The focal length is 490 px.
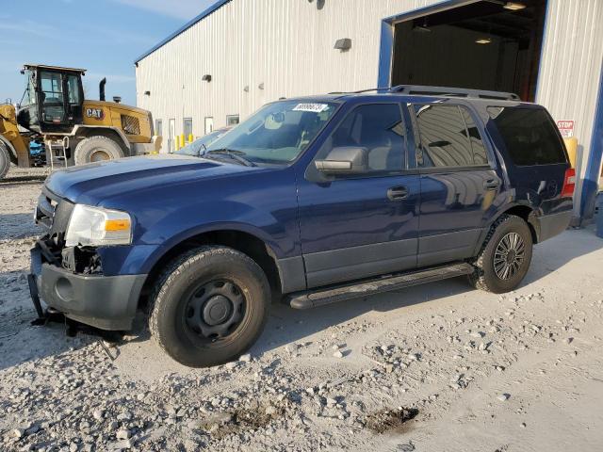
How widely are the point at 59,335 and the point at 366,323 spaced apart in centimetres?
253

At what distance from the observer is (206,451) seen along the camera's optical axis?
8.55 feet

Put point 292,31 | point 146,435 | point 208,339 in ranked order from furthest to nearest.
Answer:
point 292,31, point 208,339, point 146,435

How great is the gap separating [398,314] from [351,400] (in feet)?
5.12

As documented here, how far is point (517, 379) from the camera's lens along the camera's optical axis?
345 cm

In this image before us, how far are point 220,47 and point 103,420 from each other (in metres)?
19.0

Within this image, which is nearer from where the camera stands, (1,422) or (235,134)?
(1,422)

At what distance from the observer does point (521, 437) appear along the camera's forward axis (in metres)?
2.80

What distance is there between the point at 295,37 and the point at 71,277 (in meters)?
12.9

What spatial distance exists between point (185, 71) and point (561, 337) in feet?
74.4

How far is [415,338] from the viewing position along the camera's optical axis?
13.3 ft

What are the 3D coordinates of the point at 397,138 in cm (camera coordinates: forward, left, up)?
(417, -81, 74)

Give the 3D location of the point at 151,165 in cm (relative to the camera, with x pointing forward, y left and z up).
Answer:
(375, 115, 46)

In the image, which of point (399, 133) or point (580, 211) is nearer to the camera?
point (399, 133)

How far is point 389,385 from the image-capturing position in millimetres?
3322

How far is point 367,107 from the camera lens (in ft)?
13.4

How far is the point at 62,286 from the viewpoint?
3.15 m

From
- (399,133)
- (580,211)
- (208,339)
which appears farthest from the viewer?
(580,211)

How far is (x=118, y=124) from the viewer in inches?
621

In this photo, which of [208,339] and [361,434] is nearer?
[361,434]

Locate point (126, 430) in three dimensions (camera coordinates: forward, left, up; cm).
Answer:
(271, 97, -113)

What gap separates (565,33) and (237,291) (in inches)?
304

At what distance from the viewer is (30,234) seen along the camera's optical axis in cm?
714
